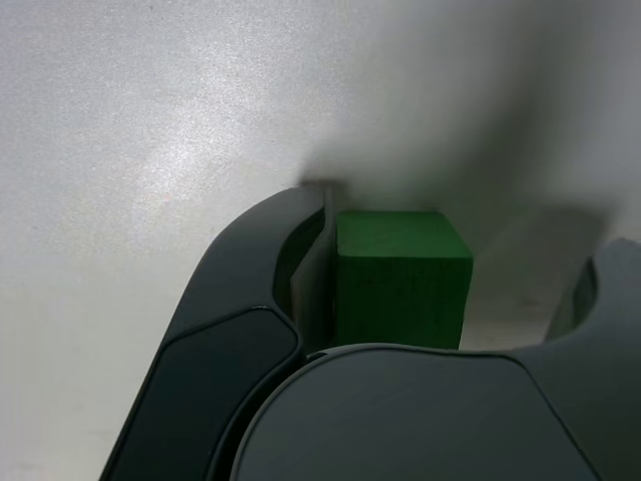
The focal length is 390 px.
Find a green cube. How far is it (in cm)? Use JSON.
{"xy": [400, 275], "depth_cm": 10.3}
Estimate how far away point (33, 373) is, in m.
0.174
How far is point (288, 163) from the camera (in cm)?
13.3
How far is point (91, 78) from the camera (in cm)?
12.4
